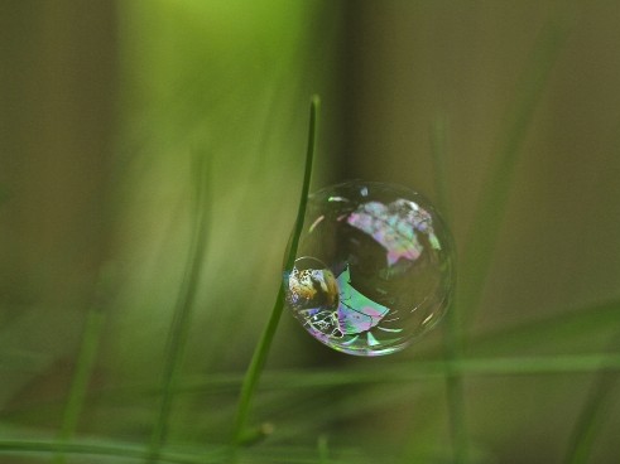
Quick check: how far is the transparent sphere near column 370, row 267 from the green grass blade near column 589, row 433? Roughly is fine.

5 centimeters.

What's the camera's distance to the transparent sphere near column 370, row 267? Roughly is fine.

23 centimeters.

